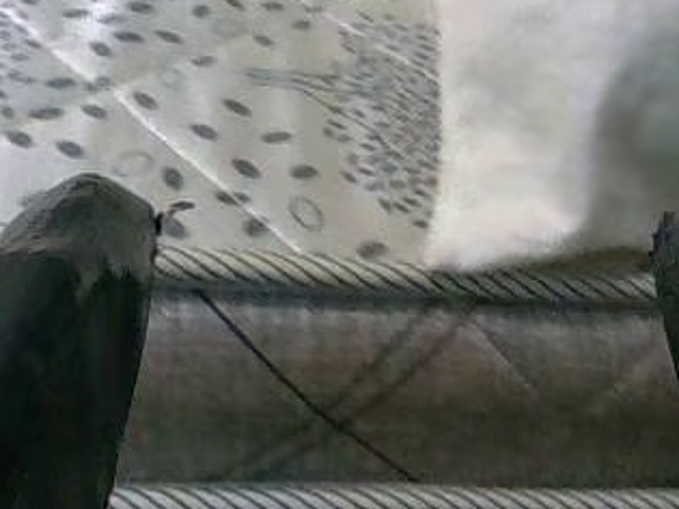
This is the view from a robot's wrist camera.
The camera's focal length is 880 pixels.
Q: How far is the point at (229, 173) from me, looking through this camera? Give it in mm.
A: around 255 mm
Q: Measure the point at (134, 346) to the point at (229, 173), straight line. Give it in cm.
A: around 16.5 cm
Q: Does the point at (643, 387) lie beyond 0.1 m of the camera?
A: yes
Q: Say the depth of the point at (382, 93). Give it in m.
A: around 0.296 m
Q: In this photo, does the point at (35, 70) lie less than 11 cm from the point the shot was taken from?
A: no
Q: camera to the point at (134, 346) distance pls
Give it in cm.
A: around 9.4 cm
